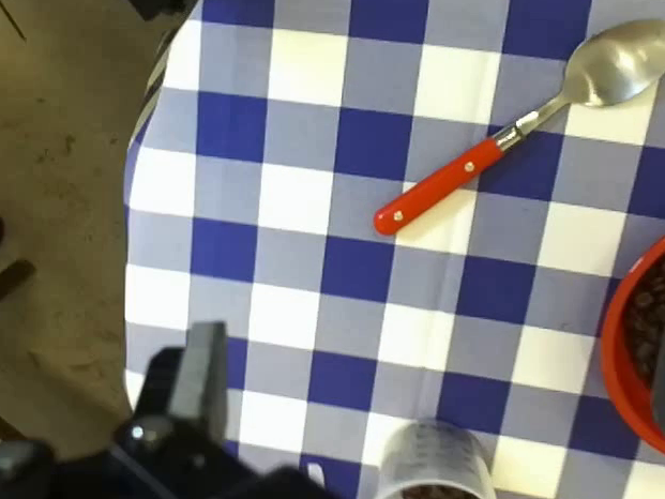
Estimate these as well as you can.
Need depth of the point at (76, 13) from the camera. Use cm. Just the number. 122.5
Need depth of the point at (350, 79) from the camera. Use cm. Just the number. 47.1
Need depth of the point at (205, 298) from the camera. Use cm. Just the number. 53.0
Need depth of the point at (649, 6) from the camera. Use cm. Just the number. 44.1
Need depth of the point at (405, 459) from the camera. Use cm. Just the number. 49.5
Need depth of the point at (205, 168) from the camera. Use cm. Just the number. 50.0
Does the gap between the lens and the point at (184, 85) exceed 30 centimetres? Yes
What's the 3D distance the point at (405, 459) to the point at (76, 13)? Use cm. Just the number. 99.6
